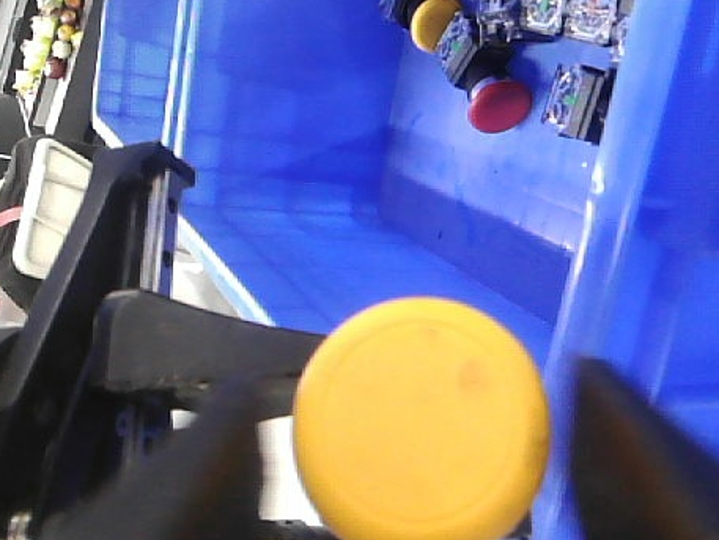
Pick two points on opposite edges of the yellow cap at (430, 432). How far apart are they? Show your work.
Physical span ≈ 3.3 cm
Endpoints: (294, 432), (548, 432)
Span in pixels = 548 − 294 = 254 px
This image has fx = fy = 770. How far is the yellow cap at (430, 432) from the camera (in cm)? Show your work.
Depth = focal length × physical span ÷ span in pixels = 770 × 3.3 ÷ 254 = 10.0 cm
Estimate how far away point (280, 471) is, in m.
0.106
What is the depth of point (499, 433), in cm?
9.9
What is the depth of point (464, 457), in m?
0.098
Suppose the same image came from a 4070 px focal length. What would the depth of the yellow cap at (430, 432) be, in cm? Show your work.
Depth = focal length × physical span ÷ span in pixels = 4070 × 3.3 ÷ 254 = 52.9 cm
